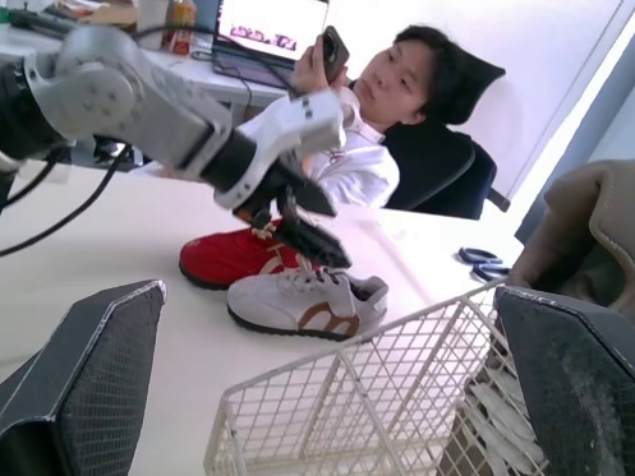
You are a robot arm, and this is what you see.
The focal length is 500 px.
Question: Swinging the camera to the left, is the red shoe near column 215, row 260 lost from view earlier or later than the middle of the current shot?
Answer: Later.

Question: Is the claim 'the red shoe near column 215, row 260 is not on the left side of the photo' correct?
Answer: No.

